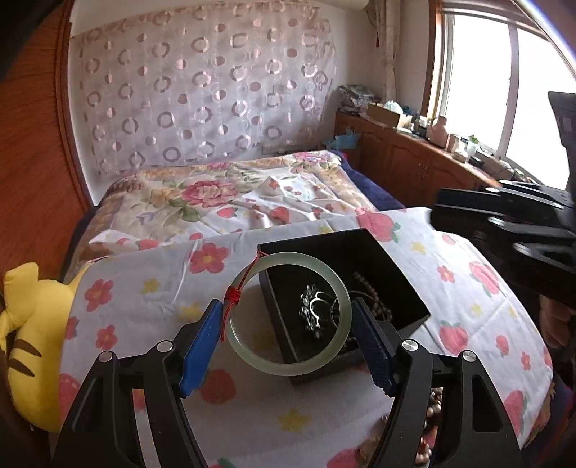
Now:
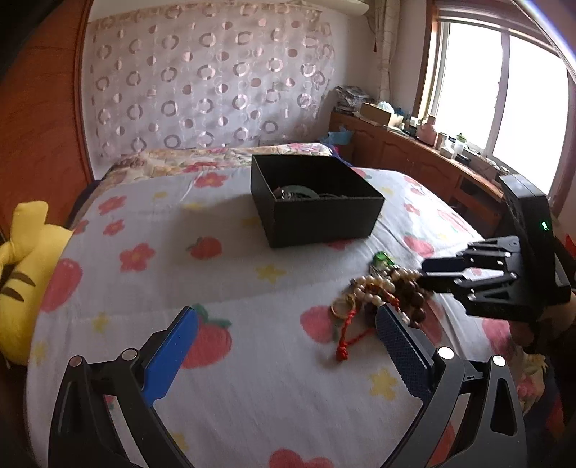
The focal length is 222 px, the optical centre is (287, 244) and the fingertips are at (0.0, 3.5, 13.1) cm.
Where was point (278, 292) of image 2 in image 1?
[304, 442]
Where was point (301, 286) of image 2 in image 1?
[328, 432]
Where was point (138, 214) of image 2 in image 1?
[129, 318]
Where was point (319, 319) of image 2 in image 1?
[345, 462]
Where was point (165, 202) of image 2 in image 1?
[157, 300]
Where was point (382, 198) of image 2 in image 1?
[426, 316]
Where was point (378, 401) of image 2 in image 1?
out of view
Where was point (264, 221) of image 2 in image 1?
[281, 346]
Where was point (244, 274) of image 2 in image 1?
[267, 425]
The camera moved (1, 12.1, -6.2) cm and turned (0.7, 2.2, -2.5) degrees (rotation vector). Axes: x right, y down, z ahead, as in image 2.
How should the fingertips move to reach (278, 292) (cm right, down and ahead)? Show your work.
Match in image 1: (304, 442)
Lens distortion: too large to triangulate
Estimated depth ≈ 18.6 cm
Right of the camera = (x − centre x) × depth ÷ focal length = (278 − 287) × 18.6 ÷ 222 = -0.8 cm
Down from the camera = (y − centre y) × depth ÷ focal length = (292 − 244) × 18.6 ÷ 222 = 4.0 cm
From the fingertips = (right, down, depth) − fingertips = (-0.8, 4.0, 18.6) − (0.0, 3.5, 13.1) = (-0.8, 0.5, 5.5) cm
Would the fingertips close on that exact spot? no
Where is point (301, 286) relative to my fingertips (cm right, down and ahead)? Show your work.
Match in image 1: (328, 432)
Lens distortion: too large to triangulate
Estimated depth ≈ 19.5 cm
Right of the camera = (x − centre x) × depth ÷ focal length = (301 − 287) × 19.5 ÷ 222 = 1.2 cm
Down from the camera = (y − centre y) × depth ÷ focal length = (286 − 244) × 19.5 ÷ 222 = 3.7 cm
From the fingertips = (right, down, depth) − fingertips = (1.2, 3.7, 19.5) − (0.0, 3.5, 13.1) = (1.2, 0.2, 6.4) cm
Would the fingertips close on that exact spot? no
